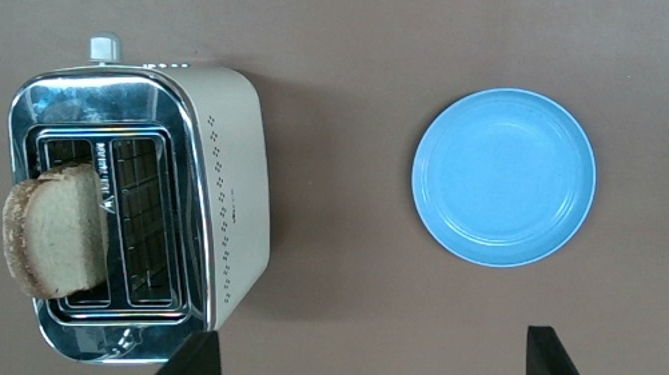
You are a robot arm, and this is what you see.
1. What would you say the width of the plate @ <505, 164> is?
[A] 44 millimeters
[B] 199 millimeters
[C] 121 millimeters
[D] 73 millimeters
B
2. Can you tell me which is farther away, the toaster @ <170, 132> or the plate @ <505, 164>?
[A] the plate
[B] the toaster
A
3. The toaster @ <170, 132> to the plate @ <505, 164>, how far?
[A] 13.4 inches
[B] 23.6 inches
A
